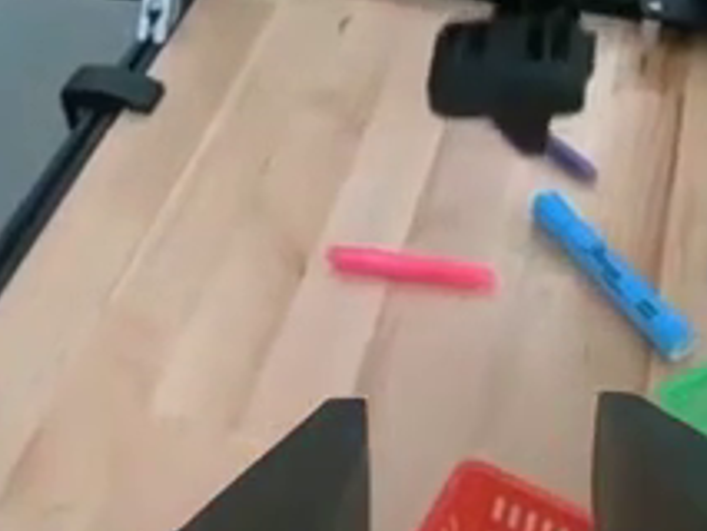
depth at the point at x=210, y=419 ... 515 millimetres.
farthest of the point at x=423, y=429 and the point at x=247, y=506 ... The point at x=423, y=429.
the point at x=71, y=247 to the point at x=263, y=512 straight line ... 537 millimetres.
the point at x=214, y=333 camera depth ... 550 millimetres.
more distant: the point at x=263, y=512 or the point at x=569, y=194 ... The point at x=569, y=194.
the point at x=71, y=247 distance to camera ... 592 millimetres.
